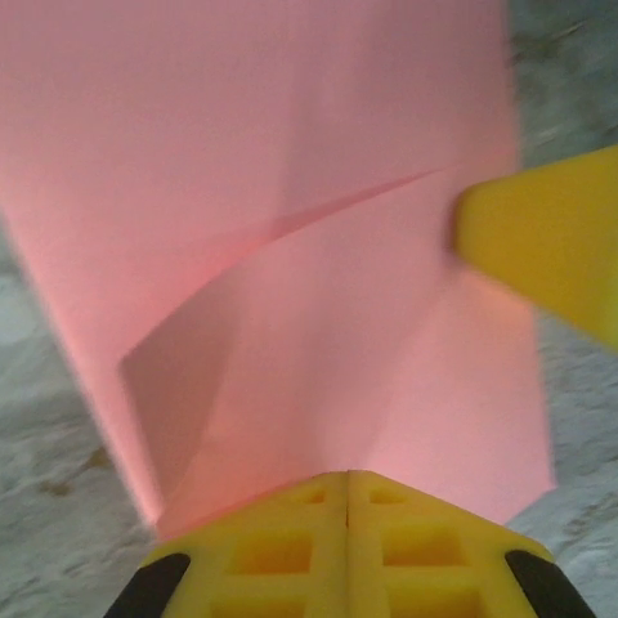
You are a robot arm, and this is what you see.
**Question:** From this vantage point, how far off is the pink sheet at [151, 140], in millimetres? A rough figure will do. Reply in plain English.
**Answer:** Looking through the camera, the pink sheet at [151, 140] is about 75 millimetres away.

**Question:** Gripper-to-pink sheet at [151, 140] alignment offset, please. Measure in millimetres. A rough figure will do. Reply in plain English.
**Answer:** Aligning the claw with the pink sheet at [151, 140] in the gripper's frame takes 29 millimetres to the left and 62 millimetres up.

